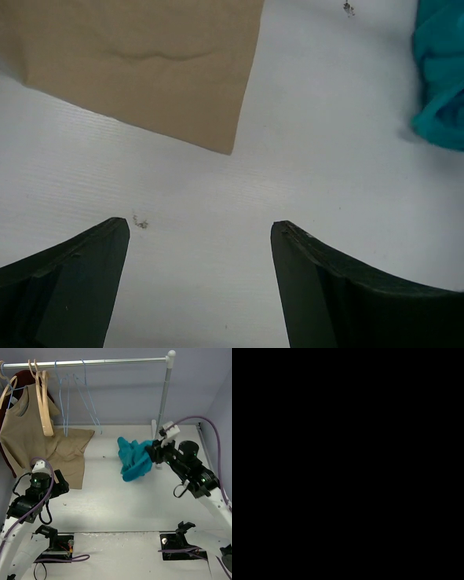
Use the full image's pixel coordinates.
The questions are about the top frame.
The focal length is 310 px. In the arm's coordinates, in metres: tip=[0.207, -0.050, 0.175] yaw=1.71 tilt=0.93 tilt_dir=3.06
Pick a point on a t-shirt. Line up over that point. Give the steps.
T-shirt: pixel (442, 75)
Where the gripper would land: (156, 208)
Gap right in the image ≈ 0.326 m
Gap up in the image ≈ 0.156 m
Image right, in the arm's axes = (cos(yaw), sin(yaw)) = (cos(1.71), sin(1.71)) = (-0.139, 0.990)
Image up, in the arm's axes = (-sin(yaw), cos(yaw)) = (-0.990, -0.139)
Move = gap right × image right + gap up × image up = 0.326 × (-0.139, 0.990) + 0.156 × (-0.990, -0.139) = (-0.200, 0.301) m
New position = tip + move = (0.207, -0.050) + (-0.200, 0.301) = (0.007, 0.251) m
Distance to move = √((-0.200)² + 0.301²) = 0.361 m
Already lined up (within 0.02 m)? 0.361 ≥ 0.02, so no
